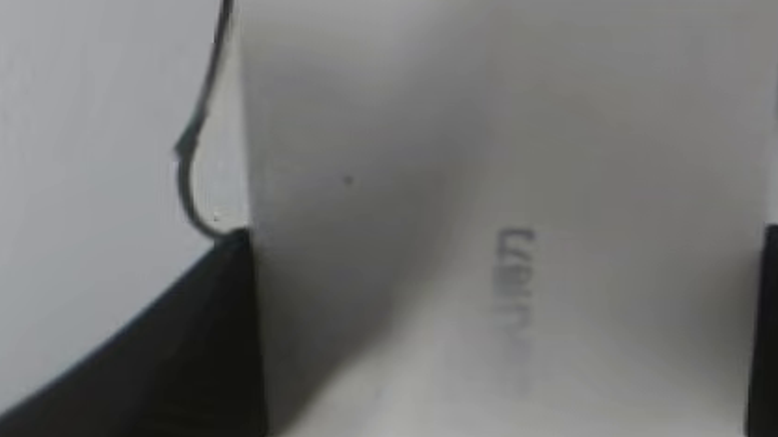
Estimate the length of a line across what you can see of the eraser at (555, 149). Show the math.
Actual size ≈ 6.0 cm
Endpoints: (246, 149), (769, 149)
Apparent size = 769 - 246 = 523 px
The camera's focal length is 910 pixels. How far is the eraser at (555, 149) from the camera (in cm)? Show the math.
Depth = focal length * actual size / apparent size = 910 * 6.0 / 523 = 10.4 cm
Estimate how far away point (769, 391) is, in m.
0.106
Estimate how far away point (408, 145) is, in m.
0.103
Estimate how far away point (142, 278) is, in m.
0.201
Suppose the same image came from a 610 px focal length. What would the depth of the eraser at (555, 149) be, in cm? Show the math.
Depth = focal length * actual size / apparent size = 610 * 6.0 / 523 = 7.0 cm
